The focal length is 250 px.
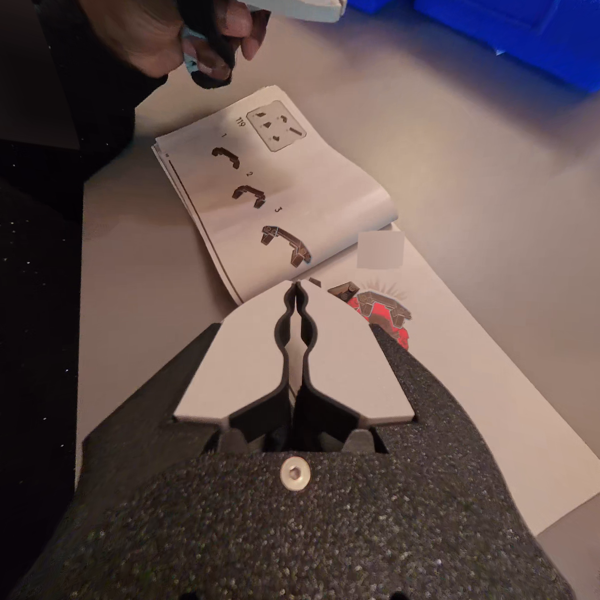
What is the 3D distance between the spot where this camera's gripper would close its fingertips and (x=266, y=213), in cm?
7.1

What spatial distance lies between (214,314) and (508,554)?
169 mm

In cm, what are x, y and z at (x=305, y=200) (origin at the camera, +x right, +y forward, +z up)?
(0.4, 18.4, 7.2)

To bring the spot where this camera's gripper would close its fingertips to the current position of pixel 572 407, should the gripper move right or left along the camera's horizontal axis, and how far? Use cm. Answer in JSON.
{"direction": "right", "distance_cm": 15.2}

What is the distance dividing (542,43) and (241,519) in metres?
0.34

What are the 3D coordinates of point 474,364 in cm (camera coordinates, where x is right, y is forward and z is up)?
(10.5, 15.1, -3.9)

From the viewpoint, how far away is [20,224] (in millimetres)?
192

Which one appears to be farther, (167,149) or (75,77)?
(167,149)

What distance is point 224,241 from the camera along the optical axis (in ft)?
0.58

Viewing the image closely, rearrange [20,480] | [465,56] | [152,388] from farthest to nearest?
[465,56]
[20,480]
[152,388]

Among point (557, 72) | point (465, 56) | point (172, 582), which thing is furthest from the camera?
point (465, 56)

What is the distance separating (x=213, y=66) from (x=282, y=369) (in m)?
0.23

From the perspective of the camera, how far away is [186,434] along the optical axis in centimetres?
6.0

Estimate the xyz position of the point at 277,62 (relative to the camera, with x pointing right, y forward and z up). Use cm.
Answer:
(-2.3, 25.7, 24.3)

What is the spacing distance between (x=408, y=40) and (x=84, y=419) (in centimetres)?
42.5

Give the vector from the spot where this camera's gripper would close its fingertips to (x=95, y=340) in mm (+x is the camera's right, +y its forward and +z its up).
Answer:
(-145, 36, -38)

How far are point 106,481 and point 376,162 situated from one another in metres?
0.24

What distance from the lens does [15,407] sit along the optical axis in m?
0.15

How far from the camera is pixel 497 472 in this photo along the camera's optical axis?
0.178ft

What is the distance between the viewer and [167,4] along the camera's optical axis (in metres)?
0.15

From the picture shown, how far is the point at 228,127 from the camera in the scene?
23.0 cm

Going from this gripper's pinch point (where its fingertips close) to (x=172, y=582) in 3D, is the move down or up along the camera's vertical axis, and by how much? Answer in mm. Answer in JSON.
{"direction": "down", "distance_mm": 51}

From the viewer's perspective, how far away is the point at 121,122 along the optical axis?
0.22m

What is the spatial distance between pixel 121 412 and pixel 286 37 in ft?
1.22

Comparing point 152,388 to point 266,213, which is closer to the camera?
point 152,388

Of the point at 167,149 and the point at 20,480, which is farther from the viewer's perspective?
the point at 167,149

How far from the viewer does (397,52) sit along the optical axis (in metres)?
0.24
